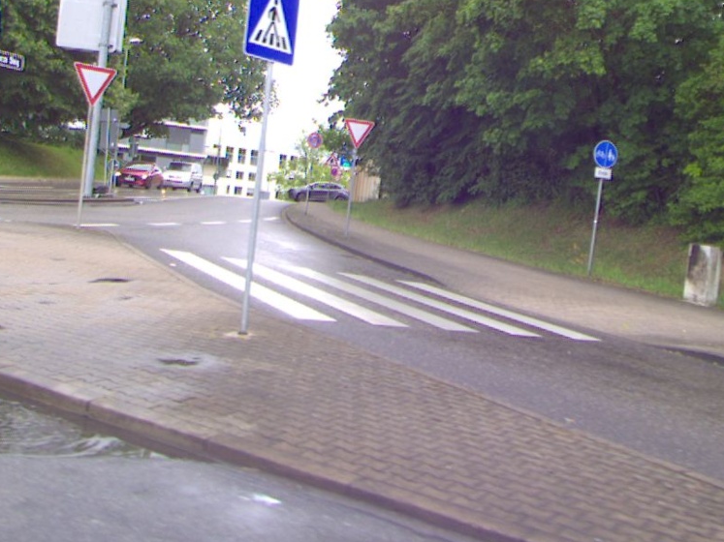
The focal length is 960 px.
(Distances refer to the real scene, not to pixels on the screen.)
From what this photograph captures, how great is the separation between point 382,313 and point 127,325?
440cm

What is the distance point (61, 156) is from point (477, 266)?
39964mm

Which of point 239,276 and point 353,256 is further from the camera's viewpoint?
point 353,256

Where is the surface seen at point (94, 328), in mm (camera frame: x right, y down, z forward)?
(-2422, 495, 8864)

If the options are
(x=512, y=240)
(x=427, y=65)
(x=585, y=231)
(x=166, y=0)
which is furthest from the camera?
(x=166, y=0)

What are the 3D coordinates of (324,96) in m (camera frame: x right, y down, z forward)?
(-2.00, -9.14, 51.60)

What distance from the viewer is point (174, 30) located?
71144mm

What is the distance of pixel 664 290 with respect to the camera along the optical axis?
20.0 metres

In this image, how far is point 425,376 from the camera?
8.11 m

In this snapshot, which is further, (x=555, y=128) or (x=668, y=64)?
(x=555, y=128)

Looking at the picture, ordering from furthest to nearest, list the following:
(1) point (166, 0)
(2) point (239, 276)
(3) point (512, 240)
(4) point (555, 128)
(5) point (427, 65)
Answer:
(1) point (166, 0) > (5) point (427, 65) > (3) point (512, 240) > (4) point (555, 128) > (2) point (239, 276)

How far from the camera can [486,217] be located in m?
32.8

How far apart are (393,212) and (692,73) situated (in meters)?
19.3

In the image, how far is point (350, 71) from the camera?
36537mm

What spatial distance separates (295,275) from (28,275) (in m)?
5.21

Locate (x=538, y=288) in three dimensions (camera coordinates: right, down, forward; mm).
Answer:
(3469, 334, 18624)

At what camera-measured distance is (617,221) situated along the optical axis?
1042 inches

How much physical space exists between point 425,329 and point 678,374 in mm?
2990

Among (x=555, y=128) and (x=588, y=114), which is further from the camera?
(x=588, y=114)

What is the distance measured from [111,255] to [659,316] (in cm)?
918

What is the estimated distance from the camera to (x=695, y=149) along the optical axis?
22549mm

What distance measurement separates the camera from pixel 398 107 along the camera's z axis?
35395mm

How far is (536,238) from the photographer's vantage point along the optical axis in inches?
1114
